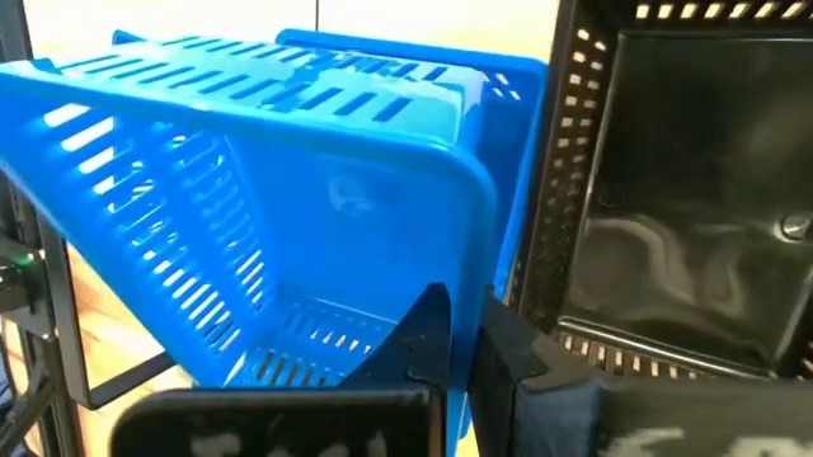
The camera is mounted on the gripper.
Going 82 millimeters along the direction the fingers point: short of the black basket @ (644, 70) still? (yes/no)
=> Yes
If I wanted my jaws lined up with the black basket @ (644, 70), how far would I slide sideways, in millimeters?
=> 107 right
